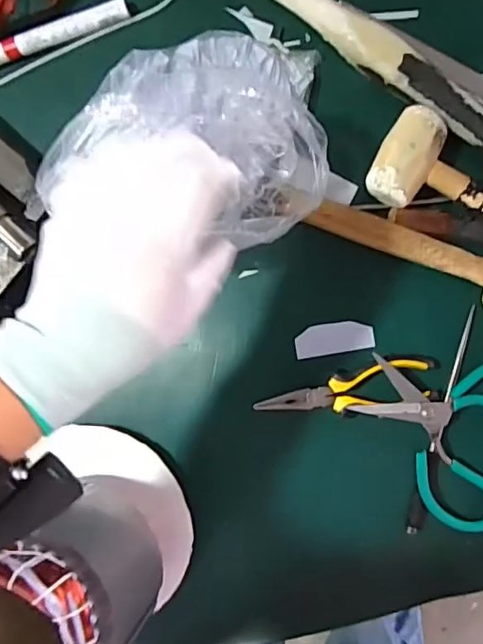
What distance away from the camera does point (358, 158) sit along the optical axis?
0.461 meters

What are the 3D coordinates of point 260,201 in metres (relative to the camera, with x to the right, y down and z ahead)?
(0.017, -0.095, 0.448)

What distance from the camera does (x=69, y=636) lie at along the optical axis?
343 mm

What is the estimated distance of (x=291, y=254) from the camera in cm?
49.0

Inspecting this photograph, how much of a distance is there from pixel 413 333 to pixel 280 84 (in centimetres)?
23.9

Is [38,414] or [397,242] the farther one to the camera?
[397,242]

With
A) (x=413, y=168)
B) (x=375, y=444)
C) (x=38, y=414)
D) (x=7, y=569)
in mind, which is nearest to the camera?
(x=38, y=414)

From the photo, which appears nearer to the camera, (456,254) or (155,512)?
(456,254)

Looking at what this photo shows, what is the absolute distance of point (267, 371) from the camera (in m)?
0.502

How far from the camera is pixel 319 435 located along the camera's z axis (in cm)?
48.6

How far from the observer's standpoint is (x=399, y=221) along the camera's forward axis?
469 millimetres

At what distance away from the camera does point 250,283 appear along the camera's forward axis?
0.498 metres

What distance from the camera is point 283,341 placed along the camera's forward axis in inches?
19.66

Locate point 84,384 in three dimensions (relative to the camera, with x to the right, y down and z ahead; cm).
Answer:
(-8.1, 3.4, 29.2)

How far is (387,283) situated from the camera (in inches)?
18.53

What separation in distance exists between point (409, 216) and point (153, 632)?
47.6 cm

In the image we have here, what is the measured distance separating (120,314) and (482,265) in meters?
0.303

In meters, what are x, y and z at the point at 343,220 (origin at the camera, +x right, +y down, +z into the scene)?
(0.087, -0.085, 0.462)

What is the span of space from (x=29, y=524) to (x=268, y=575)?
0.335 m

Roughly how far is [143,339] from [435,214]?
0.291 metres

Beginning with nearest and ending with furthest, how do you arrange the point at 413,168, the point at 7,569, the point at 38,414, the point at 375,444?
1. the point at 38,414
2. the point at 7,569
3. the point at 413,168
4. the point at 375,444

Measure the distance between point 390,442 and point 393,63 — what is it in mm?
319

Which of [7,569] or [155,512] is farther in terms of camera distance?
[155,512]
